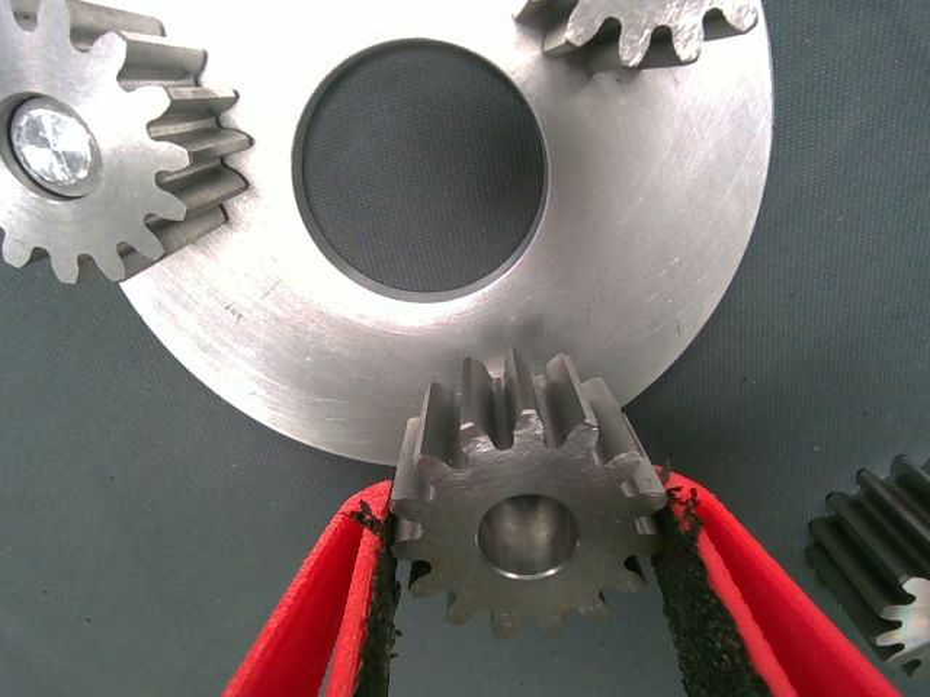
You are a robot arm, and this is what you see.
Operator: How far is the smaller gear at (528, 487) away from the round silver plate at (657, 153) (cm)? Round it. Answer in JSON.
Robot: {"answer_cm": 7}
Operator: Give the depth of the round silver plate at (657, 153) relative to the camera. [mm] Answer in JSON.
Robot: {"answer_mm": 108}
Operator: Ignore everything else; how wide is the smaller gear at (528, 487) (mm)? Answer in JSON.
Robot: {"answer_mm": 39}
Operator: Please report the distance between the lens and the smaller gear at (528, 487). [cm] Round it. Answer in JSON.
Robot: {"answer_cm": 8}
